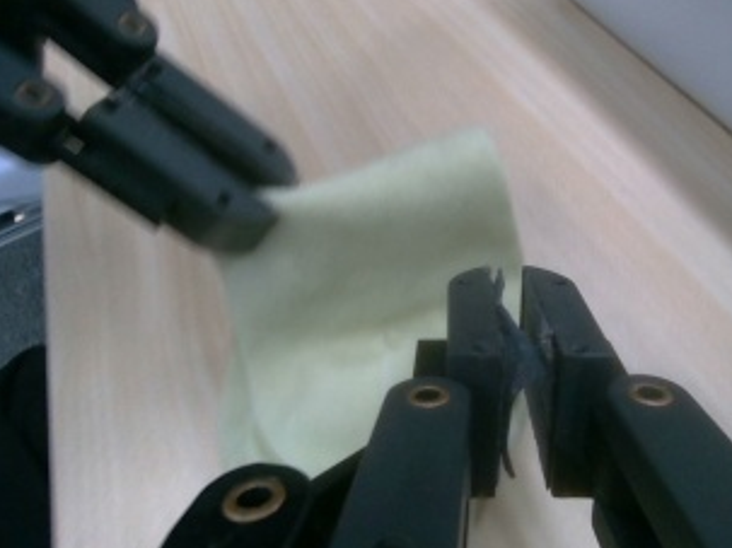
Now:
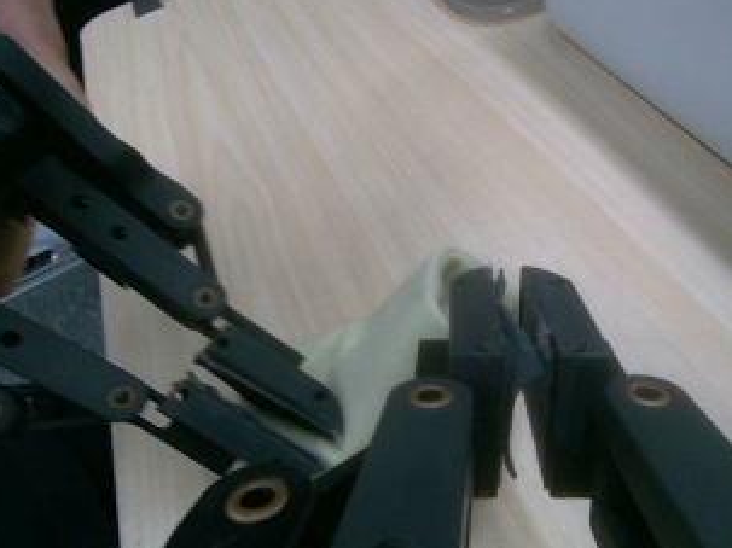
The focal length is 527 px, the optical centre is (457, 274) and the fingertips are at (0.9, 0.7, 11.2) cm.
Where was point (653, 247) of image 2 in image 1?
[665, 237]
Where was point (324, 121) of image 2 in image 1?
[306, 85]
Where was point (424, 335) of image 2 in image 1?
[421, 334]
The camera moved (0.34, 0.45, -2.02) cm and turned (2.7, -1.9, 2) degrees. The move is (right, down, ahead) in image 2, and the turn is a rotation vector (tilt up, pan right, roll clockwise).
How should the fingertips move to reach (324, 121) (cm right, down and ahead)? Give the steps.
Match in image 1: (306, 85)
Lens distortion: small
Without the rotation = (306, 85) rotated by (-2.7, 1.9, -2) degrees = (321, 119)
Shift in x = 321 - 324 = -3 px, too small to triangulate
Depth by eye ~ 26.3 cm
Right of the camera = (x - centre x) * depth / focal length = (324 - 457) * 26.3 / 527 = -6.6 cm
Down from the camera = (y - centre y) * depth / focal length = (121 - 274) * 26.3 / 527 = -7.6 cm
From the fingertips = (right, down, depth) - fingertips = (-6.6, -7.6, 26.3) - (0.9, 0.7, 11.2) = (-7.5, -8.3, 15.1) cm
Between the fingers? no
